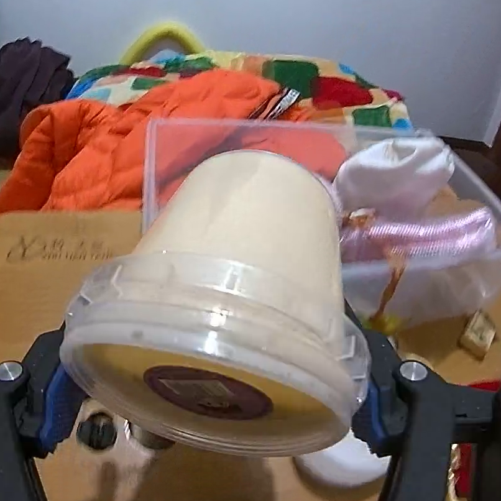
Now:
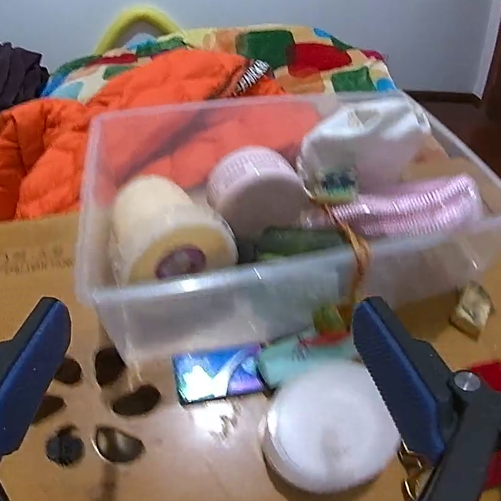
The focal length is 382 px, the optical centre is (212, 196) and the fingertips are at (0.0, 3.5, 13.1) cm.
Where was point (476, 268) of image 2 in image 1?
[485, 296]
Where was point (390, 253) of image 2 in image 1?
[412, 272]
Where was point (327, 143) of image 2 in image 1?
[363, 172]
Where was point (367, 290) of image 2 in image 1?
[394, 304]
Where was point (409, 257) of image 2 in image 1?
[427, 279]
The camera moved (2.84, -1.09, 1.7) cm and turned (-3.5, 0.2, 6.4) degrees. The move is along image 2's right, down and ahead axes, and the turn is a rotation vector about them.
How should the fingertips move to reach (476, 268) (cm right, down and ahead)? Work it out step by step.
Same point in image 1: (485, 296)
Lens distortion: too large to triangulate
Depth by eye ~ 20.6 cm
Right of the camera ~ 17.5 cm
Down from the camera ~ 4.7 cm
From the fingertips = (right, down, depth) - fingertips = (17.5, 4.7, 20.6) - (0.0, 3.5, 13.1) = (17.5, 1.2, 7.5) cm
Would the fingertips close on that exact spot? no
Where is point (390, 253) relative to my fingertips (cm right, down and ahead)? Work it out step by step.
Same point in image 1: (412, 272)
Lens distortion: too large to triangulate
Depth by eye ~ 16.1 cm
Right of the camera ~ 8.1 cm
Down from the camera ~ 2.6 cm
From the fingertips = (right, down, depth) - fingertips = (8.1, 2.6, 16.1) - (0.0, 3.5, 13.1) = (8.1, -0.9, 3.0) cm
Would the fingertips close on that exact spot? no
